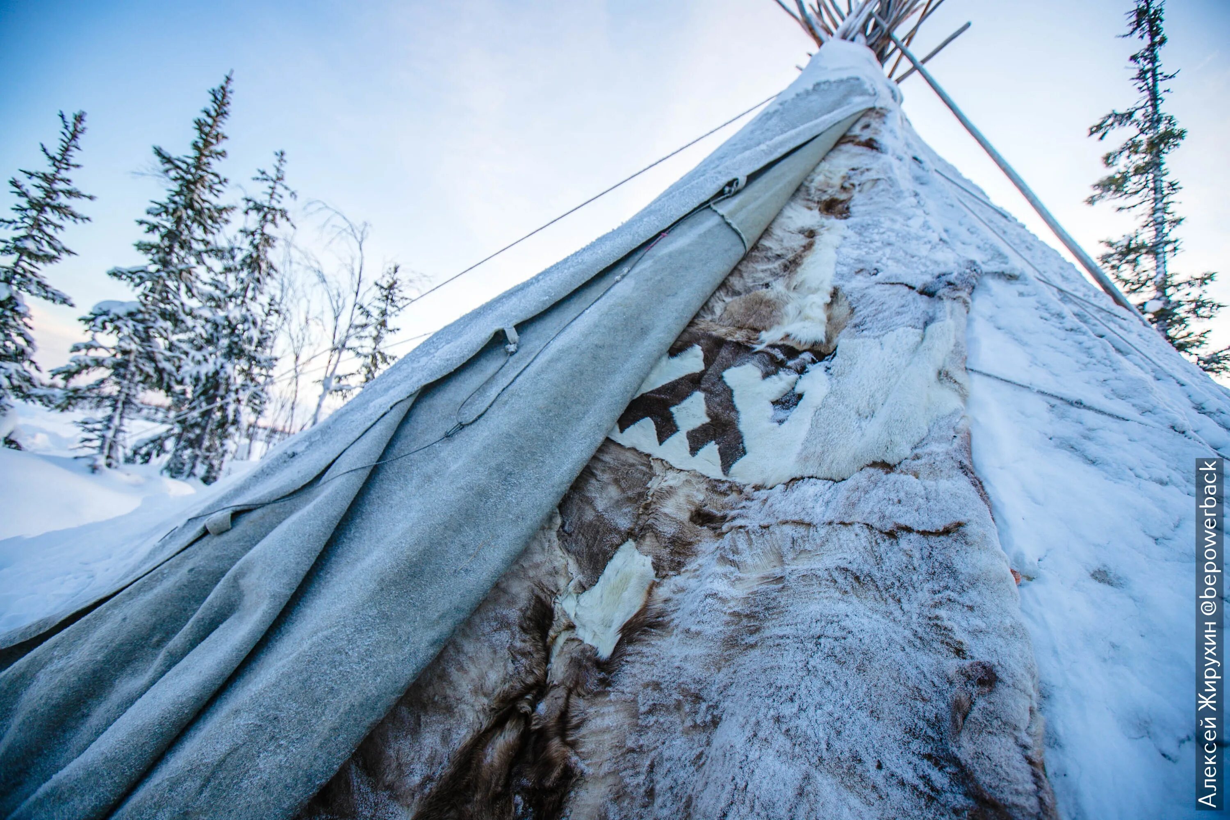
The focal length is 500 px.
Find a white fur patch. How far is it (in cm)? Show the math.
Pixel: (811, 292)
Opposite edges: (792, 338), (838, 220)
Span in the image = √((838 - 792)² + (338 - 220)²) = 127 px
Physical span ≈ 47.3 cm
Depth = focal length × physical span / span in the image = 500 × 47.3 / 127 = 186.2 cm
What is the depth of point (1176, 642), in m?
1.08
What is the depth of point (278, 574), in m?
1.33
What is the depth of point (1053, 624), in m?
1.15
